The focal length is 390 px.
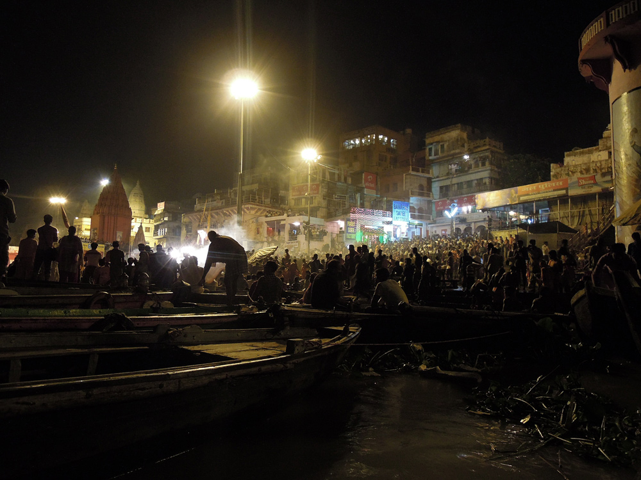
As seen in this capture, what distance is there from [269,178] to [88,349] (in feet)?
170

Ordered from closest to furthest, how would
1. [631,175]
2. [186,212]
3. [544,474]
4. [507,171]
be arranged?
1. [544,474]
2. [631,175]
3. [507,171]
4. [186,212]

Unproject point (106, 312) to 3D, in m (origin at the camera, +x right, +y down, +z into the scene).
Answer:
(-2.77, 0.94, 5.02)

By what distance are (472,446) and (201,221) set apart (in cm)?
5042

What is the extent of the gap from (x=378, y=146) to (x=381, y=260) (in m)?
45.5

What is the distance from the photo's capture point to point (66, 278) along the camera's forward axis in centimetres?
1041

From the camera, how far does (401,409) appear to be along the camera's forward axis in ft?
17.7

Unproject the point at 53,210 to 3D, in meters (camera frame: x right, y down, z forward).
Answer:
(-32.52, -3.63, 47.09)

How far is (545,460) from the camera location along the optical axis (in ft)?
12.8

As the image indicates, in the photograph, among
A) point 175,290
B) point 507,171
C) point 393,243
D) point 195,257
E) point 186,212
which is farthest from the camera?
point 186,212

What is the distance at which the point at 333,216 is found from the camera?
45.8 metres

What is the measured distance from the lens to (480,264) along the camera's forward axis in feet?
47.7

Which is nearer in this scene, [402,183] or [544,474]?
[544,474]

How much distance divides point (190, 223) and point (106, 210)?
1506 centimetres

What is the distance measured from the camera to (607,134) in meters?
28.5

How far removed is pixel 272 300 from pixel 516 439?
16.5 ft

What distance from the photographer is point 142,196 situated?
69.6m

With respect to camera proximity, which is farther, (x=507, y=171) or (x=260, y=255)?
(x=507, y=171)

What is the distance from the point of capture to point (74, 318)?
4465 millimetres

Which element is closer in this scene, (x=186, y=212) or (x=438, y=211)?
(x=438, y=211)

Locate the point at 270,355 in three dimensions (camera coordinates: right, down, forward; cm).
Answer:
(-57, 130, 436)

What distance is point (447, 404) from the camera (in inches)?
220

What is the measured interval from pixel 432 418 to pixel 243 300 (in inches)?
208
